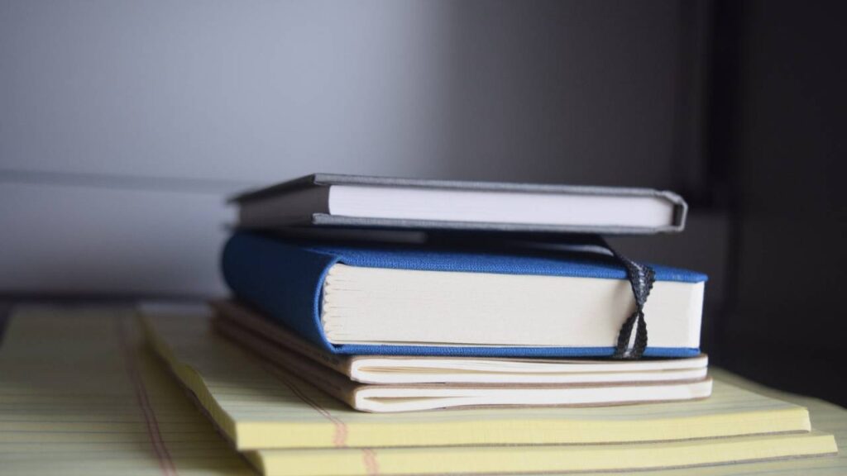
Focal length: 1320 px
Prompt: So how far is the blue hardcover notebook at pixel x=456, y=299 from the bookmark ribbon at pixel x=637, y=316 (m)? Number only.
Response: 0.074

Prompt: What distance separates the thin notebook with white pages at pixel x=460, y=204 from the camera (m)? Number only.
Response: 0.511

